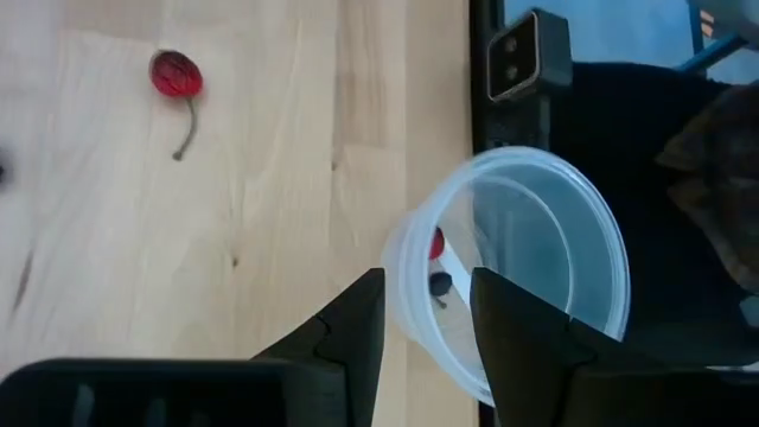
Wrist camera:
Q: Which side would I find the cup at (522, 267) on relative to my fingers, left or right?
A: right
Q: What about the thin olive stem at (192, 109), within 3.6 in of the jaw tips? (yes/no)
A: no
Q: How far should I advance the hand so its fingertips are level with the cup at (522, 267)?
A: 12 cm
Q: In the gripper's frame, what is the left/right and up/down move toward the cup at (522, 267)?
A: 8 cm to the right; 6 cm down
